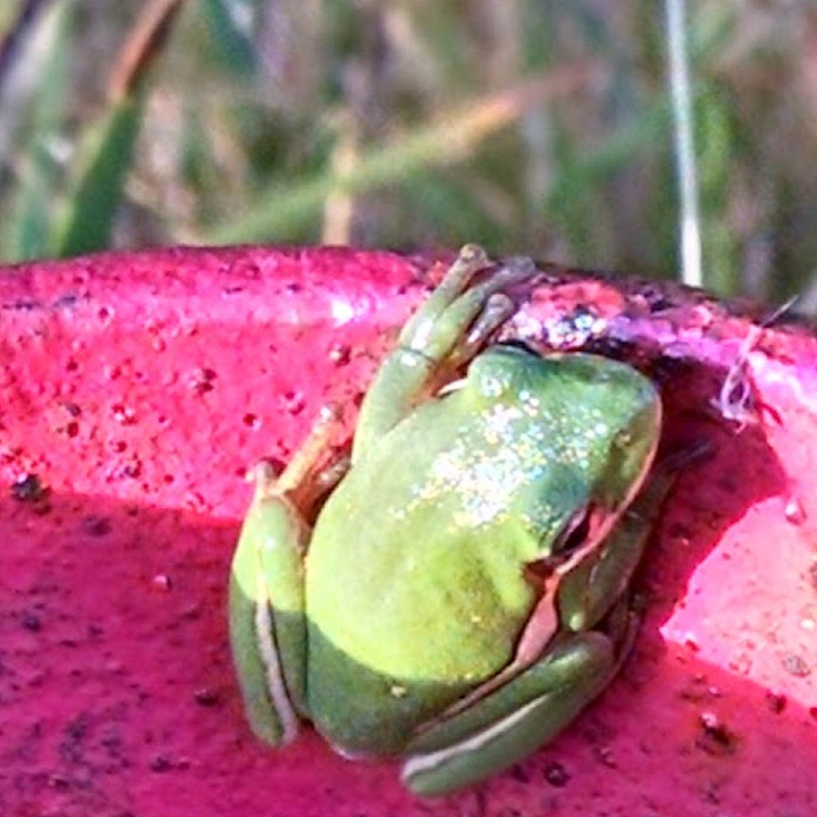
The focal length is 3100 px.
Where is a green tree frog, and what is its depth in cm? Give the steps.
Location: (450, 547)
Edge pixels: (336, 748), (566, 353)
Size in the image = √((566 - 336)² + (748 - 353)²) = 457 px
True size ≈ 3.3 cm
Depth = focal length · true size / size in the image = 3100 · 3.3 / 457 = 22.4 cm
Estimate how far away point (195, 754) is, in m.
0.23
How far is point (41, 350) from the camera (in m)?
0.22
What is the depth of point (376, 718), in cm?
23.0
